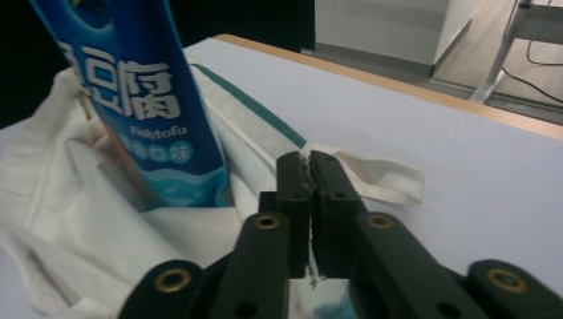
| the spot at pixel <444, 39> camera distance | 1.5 m |
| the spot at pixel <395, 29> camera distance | 1.6 m |
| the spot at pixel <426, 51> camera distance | 1.5 m |
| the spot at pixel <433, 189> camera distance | 0.3 m |
